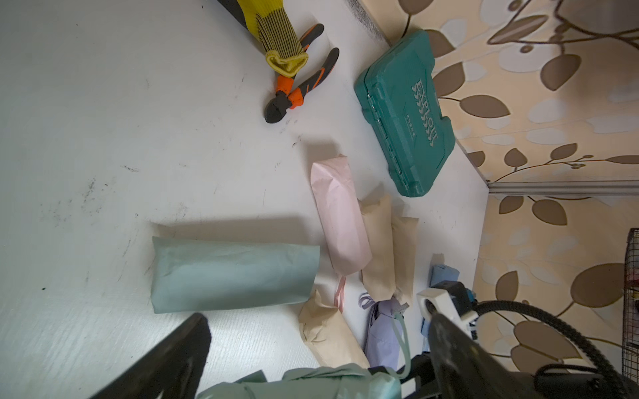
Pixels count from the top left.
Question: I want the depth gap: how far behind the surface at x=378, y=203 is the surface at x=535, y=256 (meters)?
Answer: ~0.330 m

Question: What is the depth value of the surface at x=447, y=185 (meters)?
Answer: ~0.611 m

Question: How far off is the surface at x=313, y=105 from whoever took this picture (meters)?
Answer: ~0.333 m

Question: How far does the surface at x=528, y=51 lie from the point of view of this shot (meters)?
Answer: ~0.403 m

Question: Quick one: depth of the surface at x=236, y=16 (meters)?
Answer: ~0.246 m

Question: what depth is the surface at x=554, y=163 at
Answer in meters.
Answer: ~0.637 m

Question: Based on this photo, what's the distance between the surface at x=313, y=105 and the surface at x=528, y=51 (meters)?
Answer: ~0.412 m

